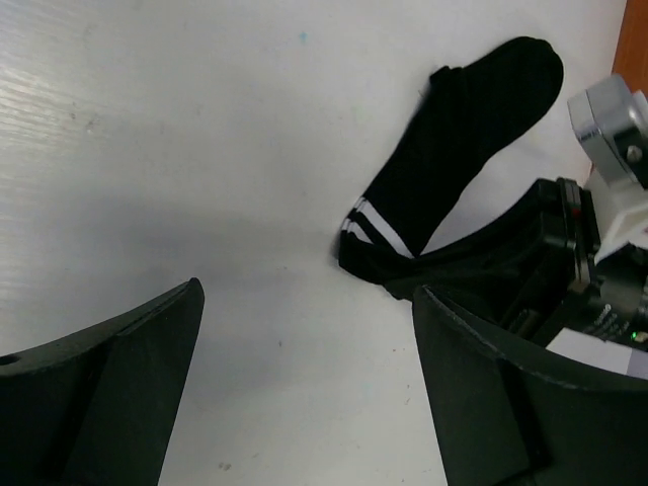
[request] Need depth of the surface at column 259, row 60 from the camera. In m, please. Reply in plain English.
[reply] In this image, the depth of the surface at column 259, row 60 is roughly 0.221 m.
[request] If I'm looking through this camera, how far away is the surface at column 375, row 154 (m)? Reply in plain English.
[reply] By my estimate, the surface at column 375, row 154 is 0.278 m from the camera.
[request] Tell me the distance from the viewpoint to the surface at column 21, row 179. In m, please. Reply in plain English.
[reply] The depth at the surface at column 21, row 179 is 0.170 m.
